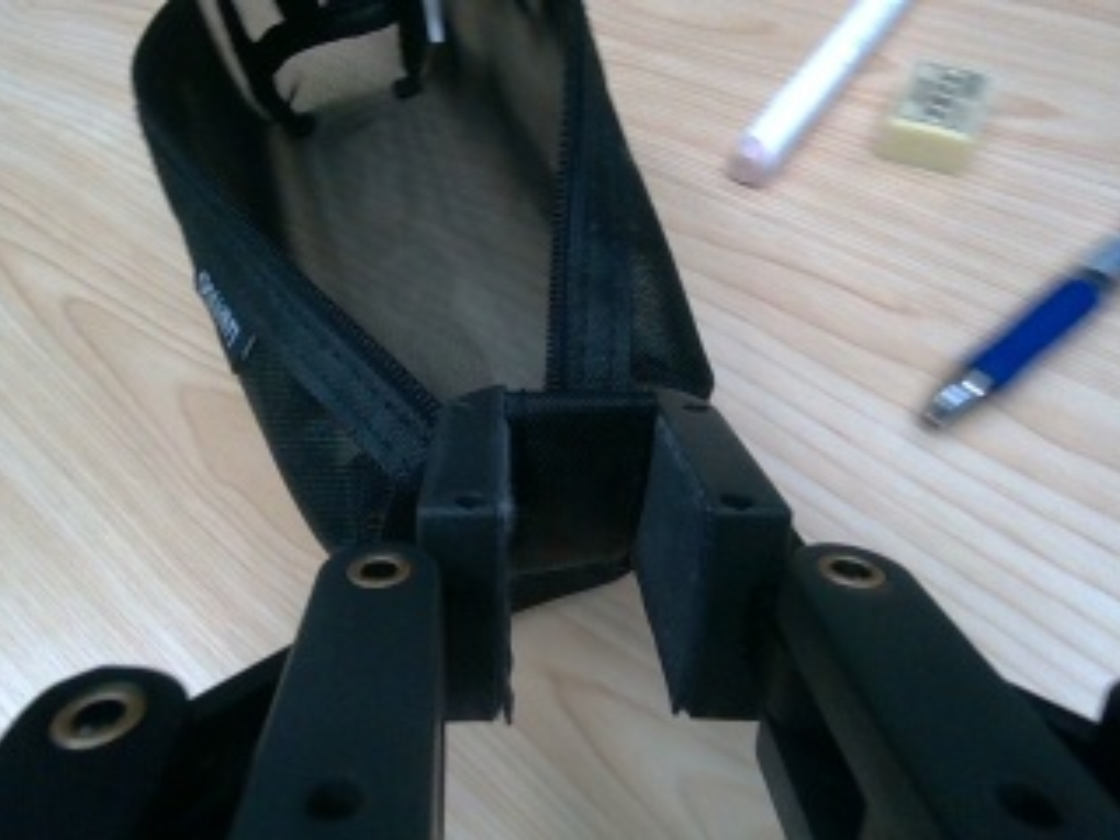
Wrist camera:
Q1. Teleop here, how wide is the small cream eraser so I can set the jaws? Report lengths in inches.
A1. 0.9 inches

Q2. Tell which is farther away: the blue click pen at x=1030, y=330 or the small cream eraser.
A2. The small cream eraser

